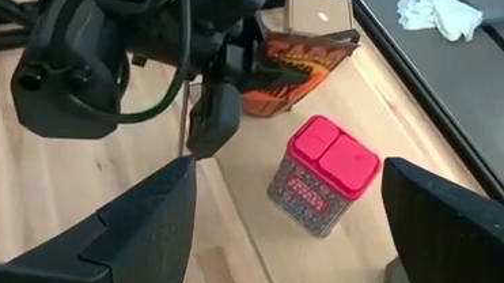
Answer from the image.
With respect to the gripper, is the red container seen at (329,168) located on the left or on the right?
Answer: right
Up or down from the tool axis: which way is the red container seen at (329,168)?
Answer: down
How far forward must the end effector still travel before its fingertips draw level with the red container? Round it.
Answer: ~0.18 m
